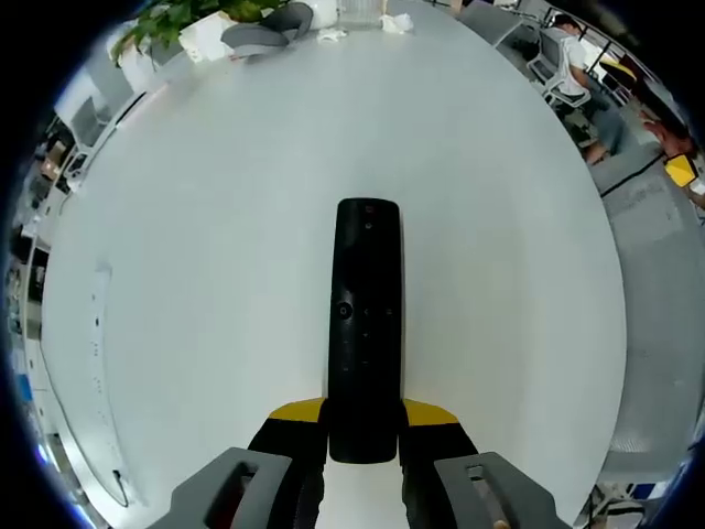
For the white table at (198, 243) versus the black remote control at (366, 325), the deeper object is the white table.
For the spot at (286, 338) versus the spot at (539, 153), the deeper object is the spot at (539, 153).
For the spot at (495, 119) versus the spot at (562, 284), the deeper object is the spot at (495, 119).
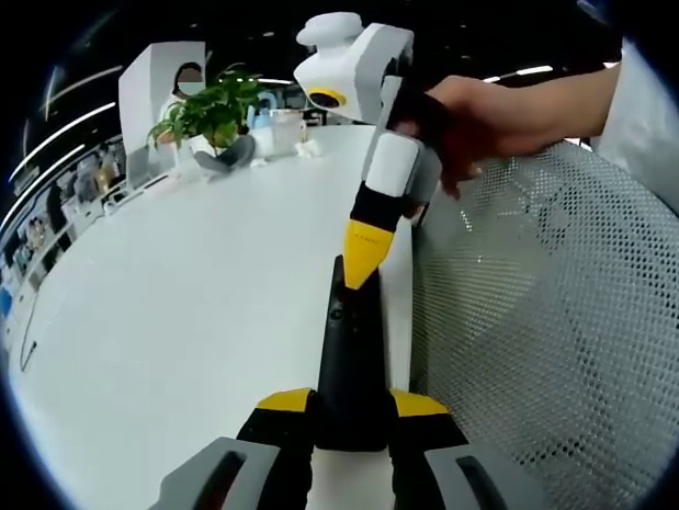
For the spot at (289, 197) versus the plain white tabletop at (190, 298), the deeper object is the spot at (289, 197).
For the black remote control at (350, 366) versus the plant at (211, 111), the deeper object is the plant.
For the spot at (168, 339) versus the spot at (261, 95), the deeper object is the spot at (261, 95).
